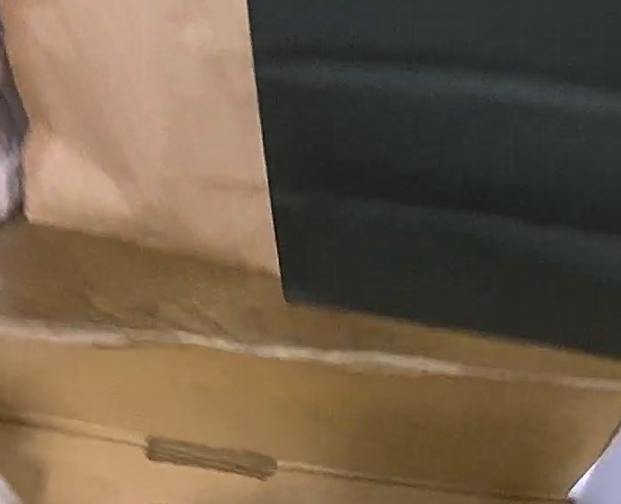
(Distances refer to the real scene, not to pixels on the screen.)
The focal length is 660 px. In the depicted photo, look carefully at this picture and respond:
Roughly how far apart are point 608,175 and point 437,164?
0.071 meters

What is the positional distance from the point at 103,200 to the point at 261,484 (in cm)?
21.8

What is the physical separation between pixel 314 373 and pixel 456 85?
12.4 centimetres

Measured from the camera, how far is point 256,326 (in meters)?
0.333

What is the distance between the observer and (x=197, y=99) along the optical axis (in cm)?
33.1

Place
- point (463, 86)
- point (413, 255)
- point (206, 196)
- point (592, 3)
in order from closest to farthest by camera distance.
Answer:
1. point (592, 3)
2. point (463, 86)
3. point (413, 255)
4. point (206, 196)

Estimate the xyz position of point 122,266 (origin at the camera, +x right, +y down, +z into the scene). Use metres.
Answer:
(-0.111, 0.007, 0.384)

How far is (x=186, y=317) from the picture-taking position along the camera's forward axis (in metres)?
0.343

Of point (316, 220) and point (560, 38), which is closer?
point (560, 38)

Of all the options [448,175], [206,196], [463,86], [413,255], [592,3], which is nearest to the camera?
[592,3]

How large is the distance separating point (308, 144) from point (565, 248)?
0.120 m

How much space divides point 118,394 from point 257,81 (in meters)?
0.144

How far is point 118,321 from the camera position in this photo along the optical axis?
0.347m

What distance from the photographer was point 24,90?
0.407 metres

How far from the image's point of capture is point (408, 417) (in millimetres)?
224

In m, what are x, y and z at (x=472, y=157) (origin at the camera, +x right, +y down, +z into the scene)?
(0.066, -0.040, 0.266)

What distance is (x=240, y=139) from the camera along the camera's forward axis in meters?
0.331

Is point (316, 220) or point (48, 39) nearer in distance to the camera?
point (316, 220)

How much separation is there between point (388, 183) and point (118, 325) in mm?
163

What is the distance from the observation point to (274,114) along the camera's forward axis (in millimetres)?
289

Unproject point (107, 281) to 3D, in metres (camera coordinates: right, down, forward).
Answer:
(-0.118, 0.015, 0.376)

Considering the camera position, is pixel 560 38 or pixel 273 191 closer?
pixel 560 38

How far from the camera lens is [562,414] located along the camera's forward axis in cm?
20.5
